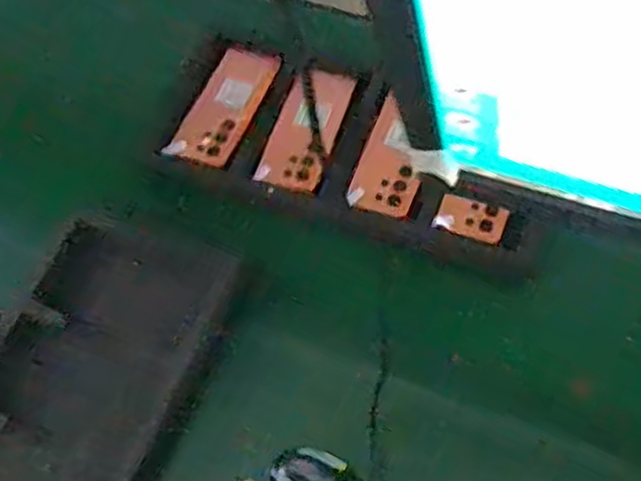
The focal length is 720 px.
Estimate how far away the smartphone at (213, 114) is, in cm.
90.3
